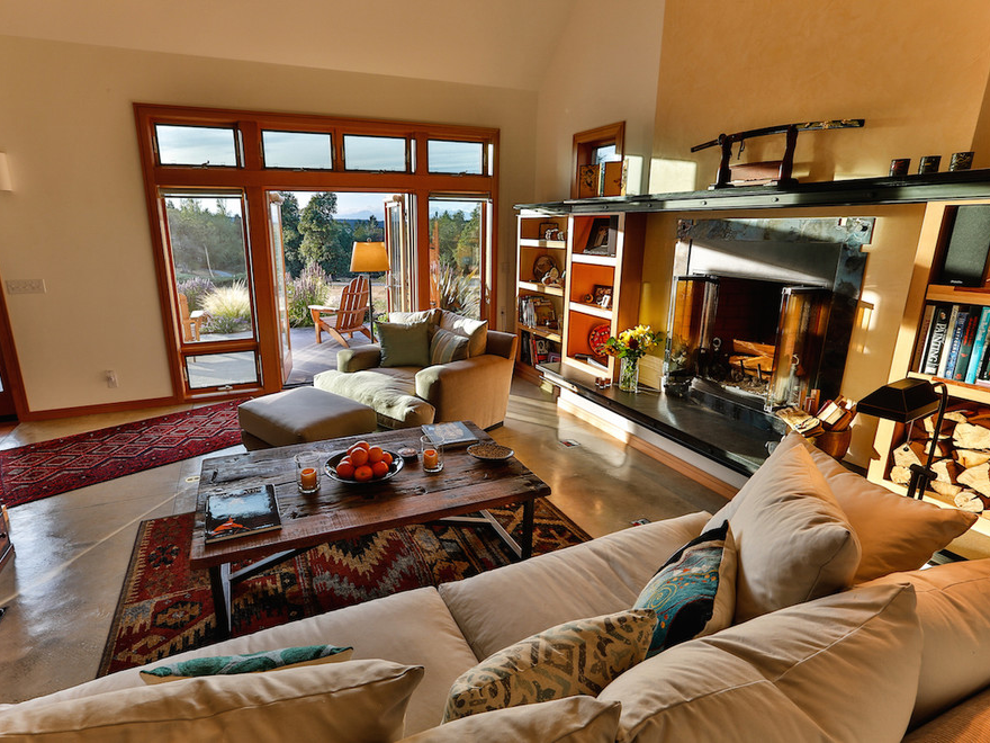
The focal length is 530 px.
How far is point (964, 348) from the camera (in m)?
2.270
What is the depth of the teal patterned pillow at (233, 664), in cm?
95.8
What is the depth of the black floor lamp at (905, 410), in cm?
154.2
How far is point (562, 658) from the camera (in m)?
0.979
